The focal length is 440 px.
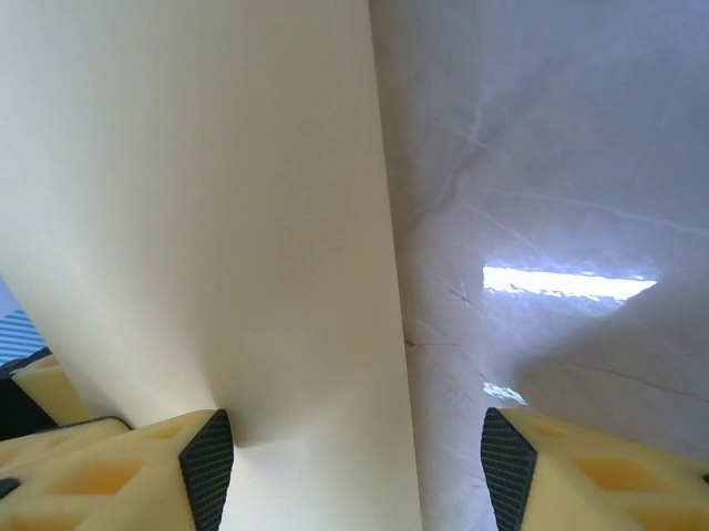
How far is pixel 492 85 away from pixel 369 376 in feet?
0.23

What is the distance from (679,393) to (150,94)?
0.352ft

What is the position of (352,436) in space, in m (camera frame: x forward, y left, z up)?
(0.115, -0.001, -0.045)

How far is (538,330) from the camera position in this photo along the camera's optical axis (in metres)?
0.08

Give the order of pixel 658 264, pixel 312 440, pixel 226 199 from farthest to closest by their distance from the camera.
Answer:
pixel 312 440 → pixel 226 199 → pixel 658 264

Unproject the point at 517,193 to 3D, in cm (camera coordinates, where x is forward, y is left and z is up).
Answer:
(7.0, -2.7, 1.2)

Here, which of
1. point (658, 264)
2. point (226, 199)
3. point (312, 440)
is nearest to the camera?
point (658, 264)

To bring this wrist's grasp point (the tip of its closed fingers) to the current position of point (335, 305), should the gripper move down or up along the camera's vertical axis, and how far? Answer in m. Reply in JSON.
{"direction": "up", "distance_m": 0.026}

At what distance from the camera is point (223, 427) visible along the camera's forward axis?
0.09 metres

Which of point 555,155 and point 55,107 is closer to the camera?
point 555,155

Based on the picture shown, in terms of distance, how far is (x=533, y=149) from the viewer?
6.5 cm

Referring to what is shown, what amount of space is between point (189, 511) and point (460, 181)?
0.07m

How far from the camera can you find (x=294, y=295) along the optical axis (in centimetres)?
9.5

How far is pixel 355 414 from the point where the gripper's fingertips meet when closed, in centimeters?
1.9

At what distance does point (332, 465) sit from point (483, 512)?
1.87 inches

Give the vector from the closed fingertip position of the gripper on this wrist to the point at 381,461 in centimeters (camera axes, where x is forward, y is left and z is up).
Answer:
(2.9, -0.8, -2.0)

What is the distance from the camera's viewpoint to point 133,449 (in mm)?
72

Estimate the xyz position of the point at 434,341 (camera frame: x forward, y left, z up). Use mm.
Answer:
(101, -20, -17)

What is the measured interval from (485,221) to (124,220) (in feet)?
0.25

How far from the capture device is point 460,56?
0.213ft

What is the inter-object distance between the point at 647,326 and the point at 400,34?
0.06 metres

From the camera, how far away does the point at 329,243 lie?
0.09 meters

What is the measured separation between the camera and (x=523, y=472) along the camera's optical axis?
0.07 metres

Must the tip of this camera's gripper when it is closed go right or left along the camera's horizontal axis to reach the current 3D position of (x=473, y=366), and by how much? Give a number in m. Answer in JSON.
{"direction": "right", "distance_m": 0.026}

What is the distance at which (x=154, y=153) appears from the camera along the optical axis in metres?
0.09

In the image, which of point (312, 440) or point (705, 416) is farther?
point (312, 440)

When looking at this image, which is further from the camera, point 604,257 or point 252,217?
point 252,217
